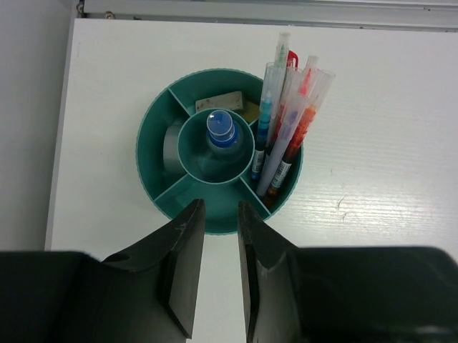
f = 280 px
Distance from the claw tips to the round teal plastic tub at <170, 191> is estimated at 10.8 centimeters.
